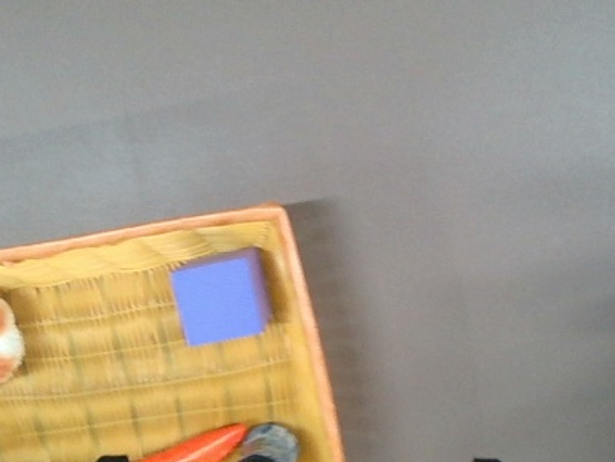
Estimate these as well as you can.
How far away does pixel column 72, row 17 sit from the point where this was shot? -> 50.8 cm.
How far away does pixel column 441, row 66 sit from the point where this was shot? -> 48.0 cm.
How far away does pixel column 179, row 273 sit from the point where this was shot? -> 44.3 cm.
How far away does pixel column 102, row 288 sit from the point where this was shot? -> 51.9 cm.
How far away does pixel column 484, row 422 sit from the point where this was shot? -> 49.8 cm.
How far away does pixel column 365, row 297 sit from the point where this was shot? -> 50.0 cm.
